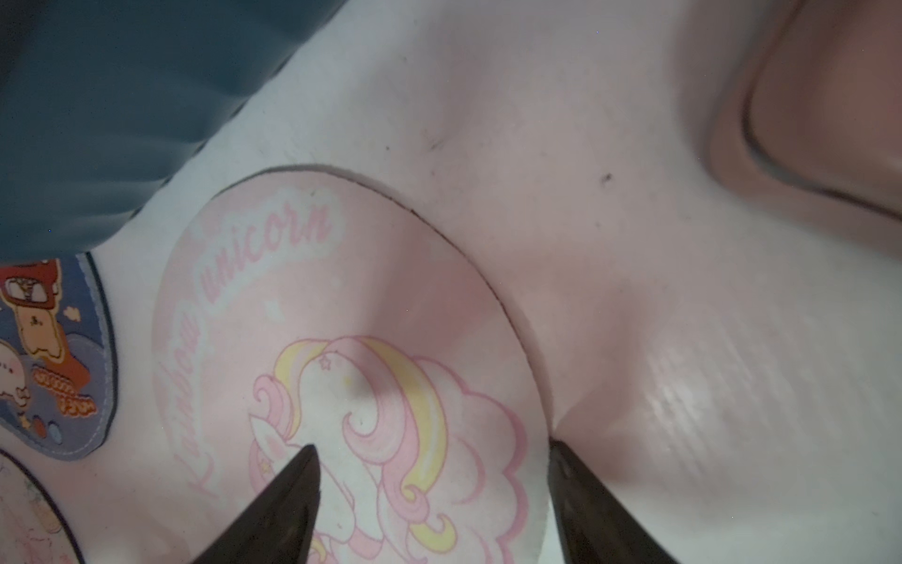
what is distance of the pink unicorn coaster at <333, 333> to the camera
In inches, please.

4.5 inches

How do I reposition the tool tip sideways and up or down so it's aimed at the pink unicorn coaster at <333, 333>? In inches, please.

left by 1.5 inches, then up by 0.8 inches

